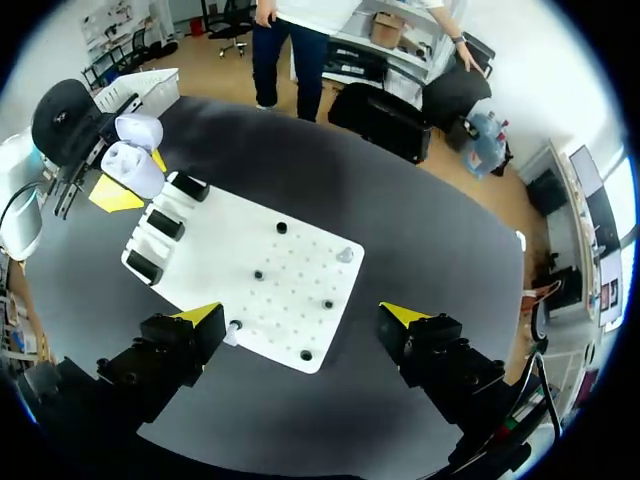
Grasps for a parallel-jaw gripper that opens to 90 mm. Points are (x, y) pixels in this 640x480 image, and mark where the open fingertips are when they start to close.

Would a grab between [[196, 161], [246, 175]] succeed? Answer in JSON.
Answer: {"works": false, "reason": "misses"}

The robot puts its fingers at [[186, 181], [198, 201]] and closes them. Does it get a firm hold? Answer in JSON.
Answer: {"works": false, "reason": "too_narrow"}

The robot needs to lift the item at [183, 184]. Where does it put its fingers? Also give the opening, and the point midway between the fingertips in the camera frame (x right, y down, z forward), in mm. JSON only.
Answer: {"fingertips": [[184, 204], [200, 178]], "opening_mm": 43, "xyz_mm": [-156, -57, 251]}

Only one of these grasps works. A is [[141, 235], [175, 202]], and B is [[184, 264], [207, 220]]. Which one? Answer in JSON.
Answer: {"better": "A", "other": "misses"}

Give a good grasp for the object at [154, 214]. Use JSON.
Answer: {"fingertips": [[162, 243], [178, 214]]}

